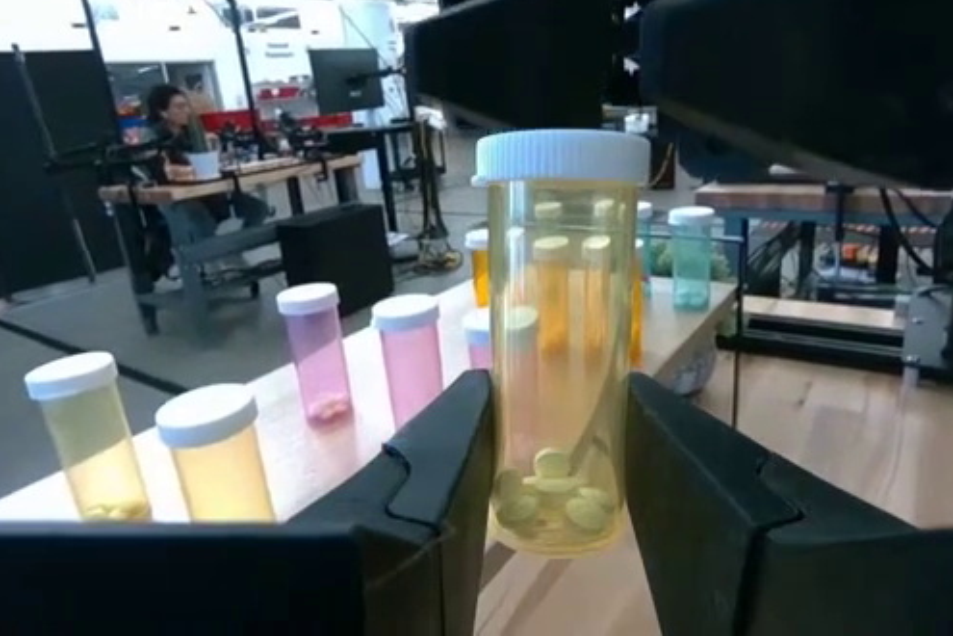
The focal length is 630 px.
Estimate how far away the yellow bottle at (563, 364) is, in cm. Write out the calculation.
Real size ≈ 6.4 cm
Edge pixels: (563, 132), (563, 556)
Apparent size = 556 - 132 = 424 px
Depth = focal length × real size / apparent size = 630 × 6.4 / 424 = 9.5 cm
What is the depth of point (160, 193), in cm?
299.4
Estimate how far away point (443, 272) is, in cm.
418.3
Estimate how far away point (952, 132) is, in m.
0.12
